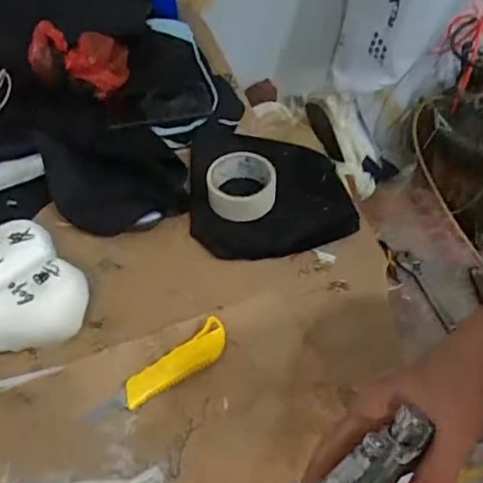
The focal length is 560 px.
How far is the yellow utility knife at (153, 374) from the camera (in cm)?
60.7
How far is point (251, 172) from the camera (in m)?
0.744
